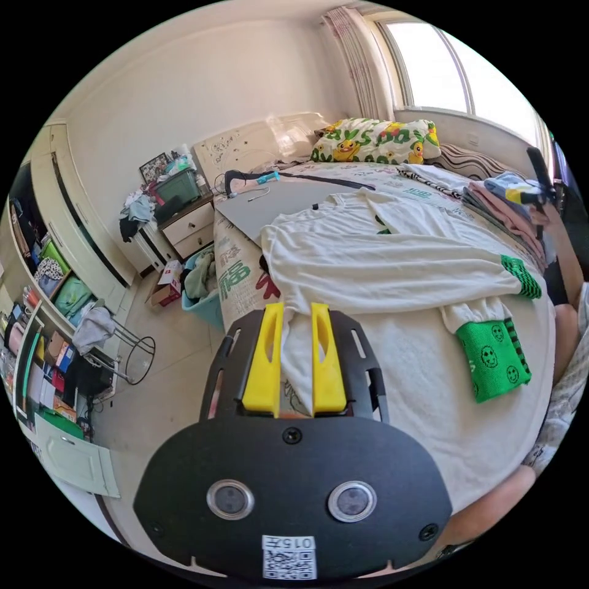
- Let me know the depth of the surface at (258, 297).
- 34.1 cm
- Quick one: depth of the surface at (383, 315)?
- 23.2 cm
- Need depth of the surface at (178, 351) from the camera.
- 100.2 cm
